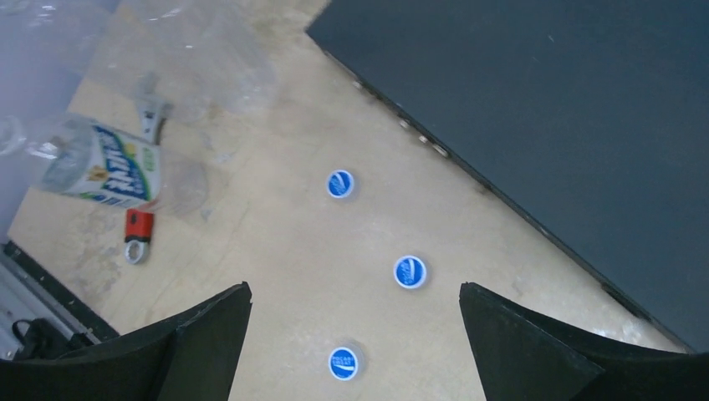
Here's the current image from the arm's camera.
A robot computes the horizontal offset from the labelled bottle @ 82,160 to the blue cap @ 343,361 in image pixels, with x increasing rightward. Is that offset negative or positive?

positive

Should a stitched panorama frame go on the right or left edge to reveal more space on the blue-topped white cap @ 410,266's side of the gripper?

right

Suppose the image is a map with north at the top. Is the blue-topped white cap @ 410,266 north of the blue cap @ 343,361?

yes

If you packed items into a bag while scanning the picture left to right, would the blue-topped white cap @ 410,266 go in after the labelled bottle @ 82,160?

yes

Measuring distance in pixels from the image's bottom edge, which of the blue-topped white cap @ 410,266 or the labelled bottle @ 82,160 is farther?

the labelled bottle

